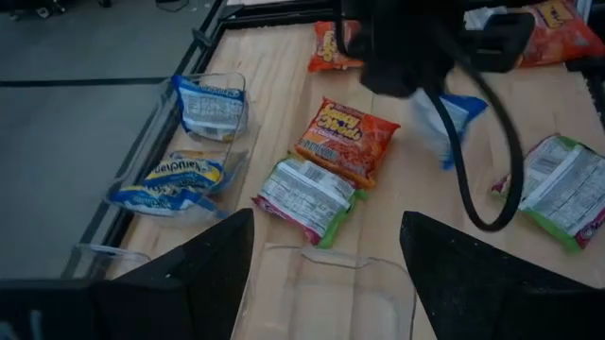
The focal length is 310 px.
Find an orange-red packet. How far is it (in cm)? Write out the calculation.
Pixel: (345, 140)
Edges: (309, 125), (382, 156)
Apparent size = √((382 − 309)² + (156 − 125)²) = 79 px
True size ≈ 12.9 cm
Distance from the camera = focal length × true size / apparent size = 310 × 12.9 / 79 = 50.6 cm
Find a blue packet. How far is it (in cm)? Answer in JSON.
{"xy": [213, 105], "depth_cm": 54.2}
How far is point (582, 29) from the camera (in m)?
0.51
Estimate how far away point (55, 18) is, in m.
3.41
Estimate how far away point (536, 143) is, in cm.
46.0
